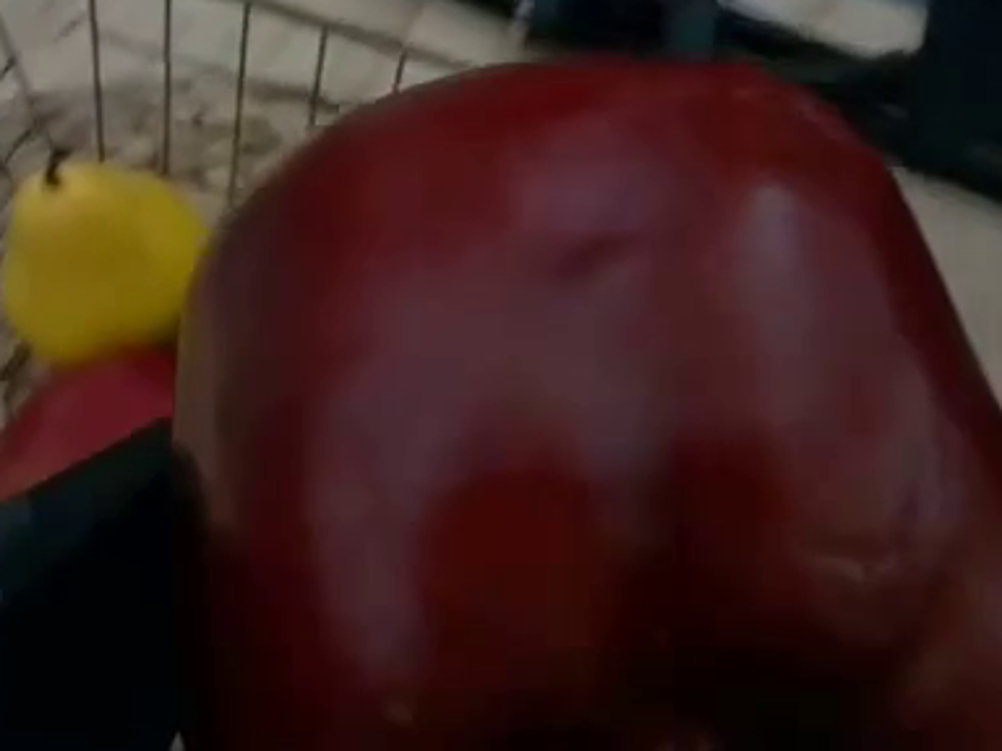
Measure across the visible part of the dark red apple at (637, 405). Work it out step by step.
Physical size ≈ 6.8 cm
Edges: (183, 405), (995, 405)
Size in pixels = 995 − 183 = 812 px
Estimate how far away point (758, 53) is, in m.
0.544
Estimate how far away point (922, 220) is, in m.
0.514
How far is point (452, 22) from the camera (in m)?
0.521
